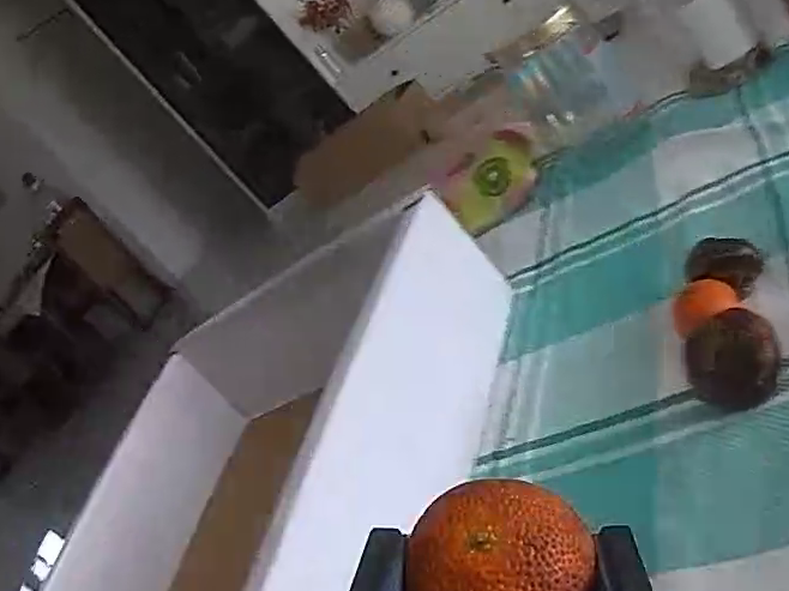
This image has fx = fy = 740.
Input: Assuming the lens faces north, is the large orange-red fruit located at <500, 561> east or west of the dark fruit located at <734, 350>?
Output: west
Input: In 'from the camera, the large orange-red fruit located at <500, 561> is on the ___ of the dark fruit located at <734, 350>', which option is incorrect, right or left?
Output: right
